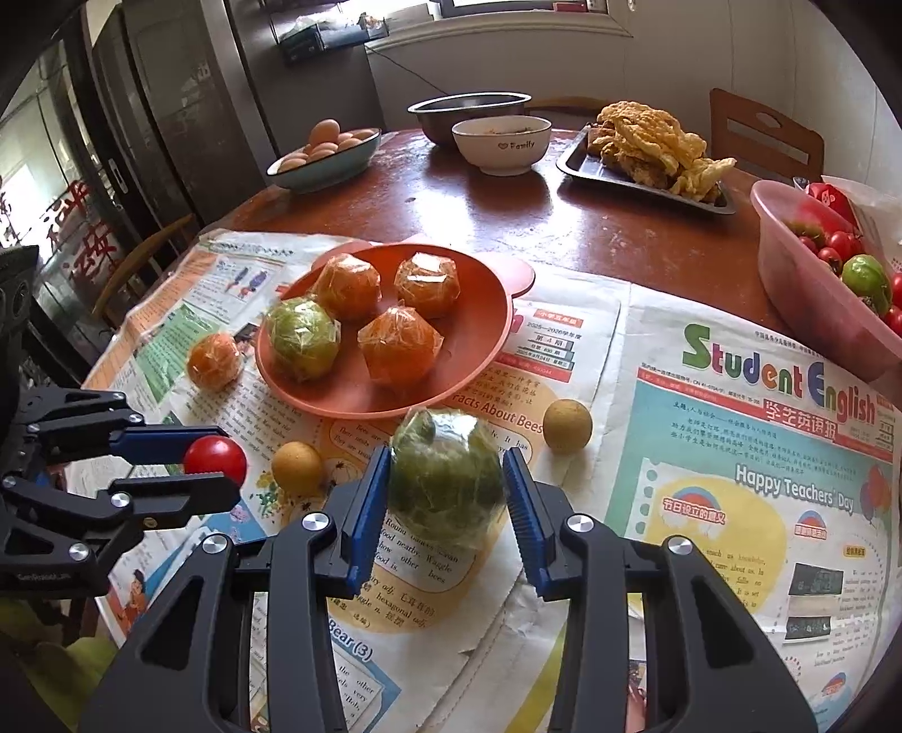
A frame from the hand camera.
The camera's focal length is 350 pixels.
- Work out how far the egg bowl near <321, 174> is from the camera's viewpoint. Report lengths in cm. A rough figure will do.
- 39 cm
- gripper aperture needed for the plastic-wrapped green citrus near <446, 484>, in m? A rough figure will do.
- 0.03 m
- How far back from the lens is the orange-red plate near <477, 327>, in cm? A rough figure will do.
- 19 cm
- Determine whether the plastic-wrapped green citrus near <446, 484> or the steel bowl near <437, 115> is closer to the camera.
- the plastic-wrapped green citrus
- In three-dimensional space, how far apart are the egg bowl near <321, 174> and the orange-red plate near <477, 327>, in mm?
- 371 mm
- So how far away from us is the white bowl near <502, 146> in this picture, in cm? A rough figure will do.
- 30 cm
